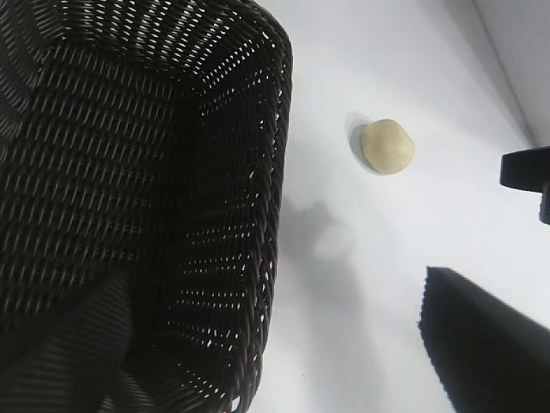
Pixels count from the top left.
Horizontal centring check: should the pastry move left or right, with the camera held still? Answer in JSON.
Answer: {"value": "left"}
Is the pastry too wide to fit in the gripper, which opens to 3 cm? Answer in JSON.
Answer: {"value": true}
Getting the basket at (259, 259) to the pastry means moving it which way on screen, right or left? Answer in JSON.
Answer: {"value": "right"}
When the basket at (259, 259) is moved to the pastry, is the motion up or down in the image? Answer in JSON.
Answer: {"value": "up"}
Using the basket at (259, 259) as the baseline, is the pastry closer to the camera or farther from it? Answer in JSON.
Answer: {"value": "farther"}
